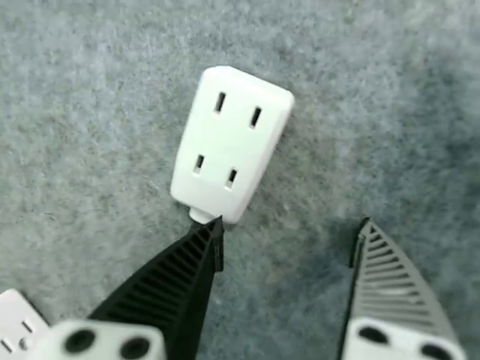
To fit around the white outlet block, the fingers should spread 3 centimeters.
